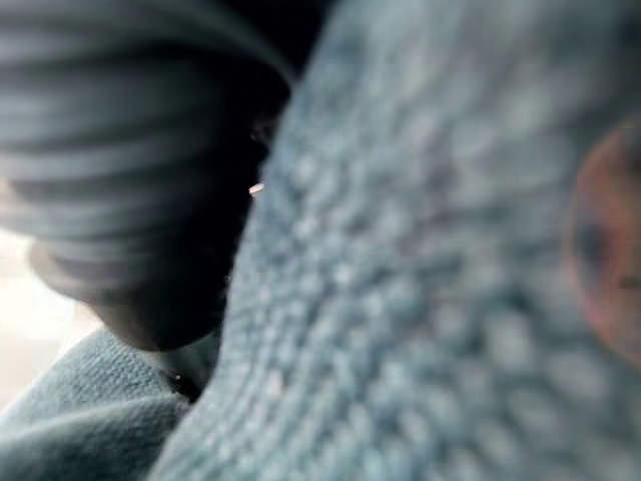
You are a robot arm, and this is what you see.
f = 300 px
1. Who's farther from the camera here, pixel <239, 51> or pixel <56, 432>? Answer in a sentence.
Pixel <56, 432> is the more distant one.
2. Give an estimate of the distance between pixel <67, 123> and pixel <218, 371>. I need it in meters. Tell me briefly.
Straight line: 0.049 meters.
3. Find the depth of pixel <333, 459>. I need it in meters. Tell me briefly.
About 0.042 meters from the camera.
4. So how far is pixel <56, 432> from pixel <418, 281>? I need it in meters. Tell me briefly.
About 0.092 meters.
